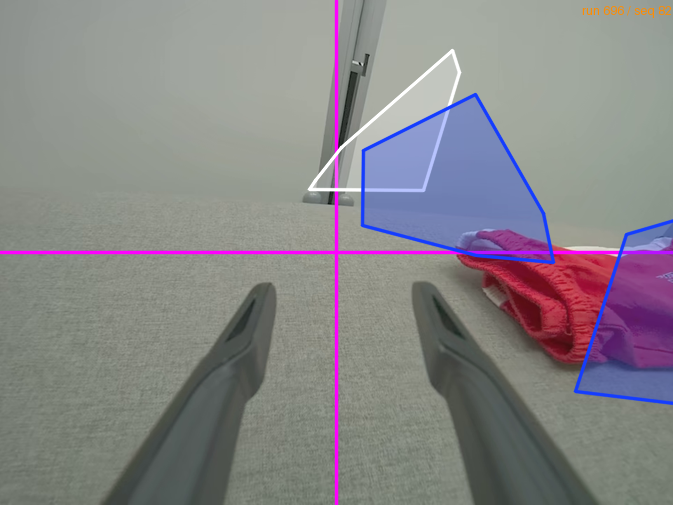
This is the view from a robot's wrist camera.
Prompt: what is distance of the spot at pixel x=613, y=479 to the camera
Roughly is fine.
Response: 16 centimetres

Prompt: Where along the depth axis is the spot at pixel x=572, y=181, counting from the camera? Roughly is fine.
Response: 81 centimetres

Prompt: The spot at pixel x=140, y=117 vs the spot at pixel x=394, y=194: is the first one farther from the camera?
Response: no

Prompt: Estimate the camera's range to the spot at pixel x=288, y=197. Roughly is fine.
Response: 73 centimetres

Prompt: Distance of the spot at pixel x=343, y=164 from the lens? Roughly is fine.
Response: 72 centimetres

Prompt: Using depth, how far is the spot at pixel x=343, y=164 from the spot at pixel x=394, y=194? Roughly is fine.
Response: 14 centimetres

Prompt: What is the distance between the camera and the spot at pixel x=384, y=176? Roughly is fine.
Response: 74 centimetres

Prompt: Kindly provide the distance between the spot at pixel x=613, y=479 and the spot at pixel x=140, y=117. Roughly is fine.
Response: 73 centimetres

